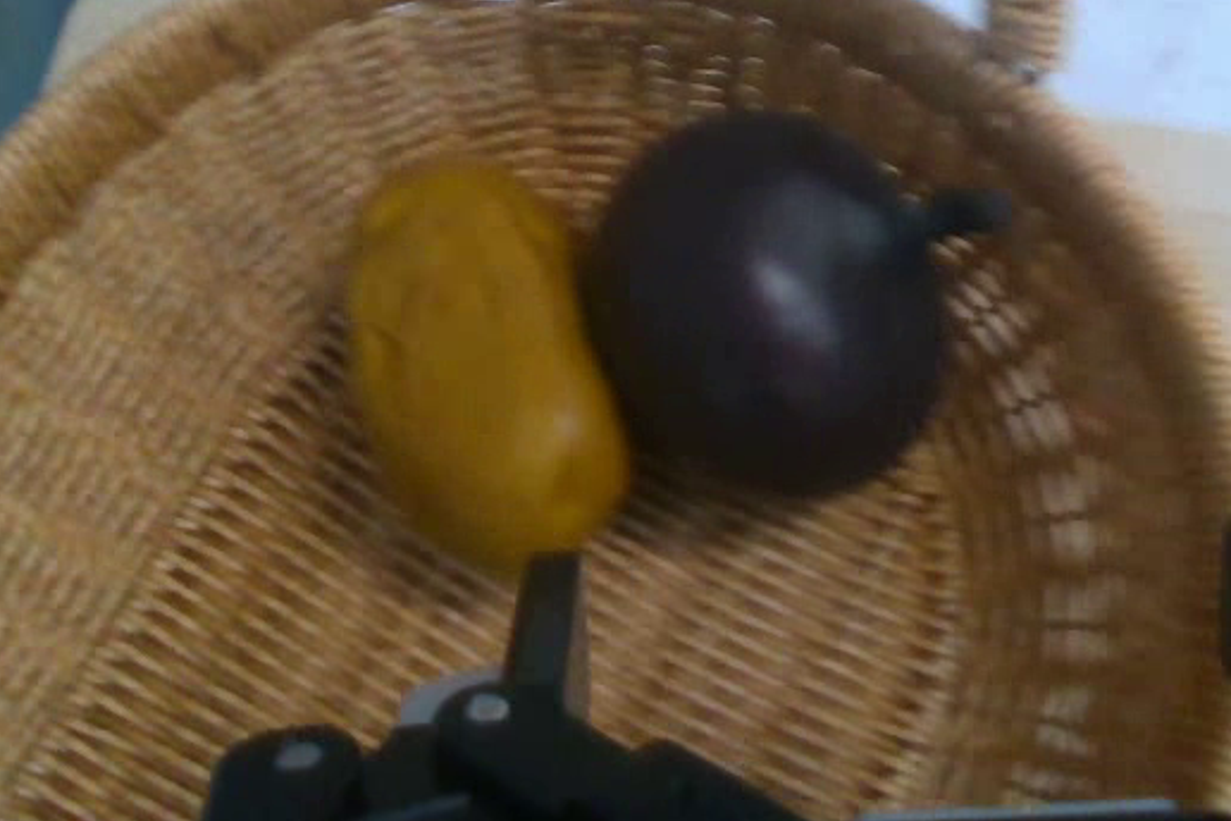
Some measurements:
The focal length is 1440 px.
Can you estimate how wide the purple fruit at pixel 771,306 actually is, in cm? Number only.
=> 7.5
Estimate depth: the yellow fruit at pixel 475,368. Give it in cm. Number only.
=> 28.1
Estimate depth: the purple fruit at pixel 771,306. Give it in cm. Number only.
=> 27.0
